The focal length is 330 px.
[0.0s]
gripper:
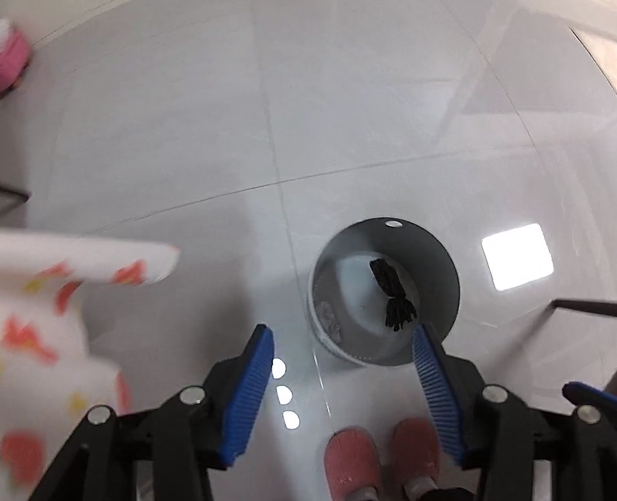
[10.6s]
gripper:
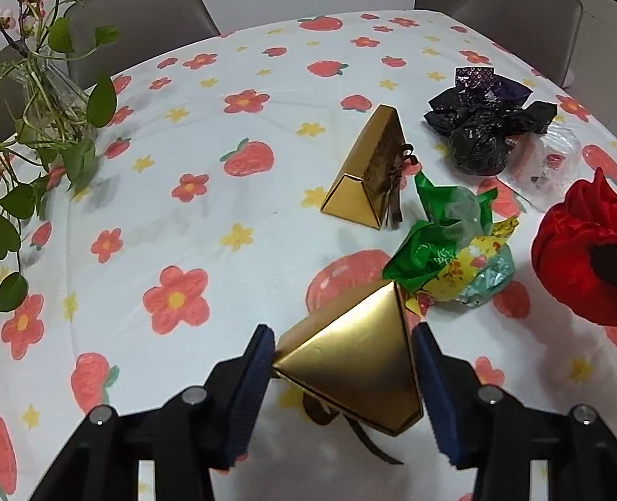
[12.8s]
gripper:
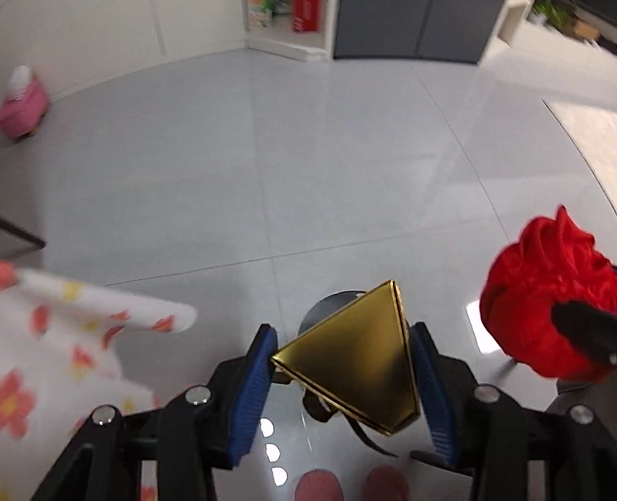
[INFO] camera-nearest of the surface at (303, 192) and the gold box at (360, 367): the gold box at (360, 367)
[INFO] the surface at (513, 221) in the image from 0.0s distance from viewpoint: 748 mm
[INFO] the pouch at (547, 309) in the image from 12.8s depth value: 106 mm
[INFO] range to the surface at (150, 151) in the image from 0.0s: 829 mm
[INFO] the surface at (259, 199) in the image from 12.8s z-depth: 1030 mm
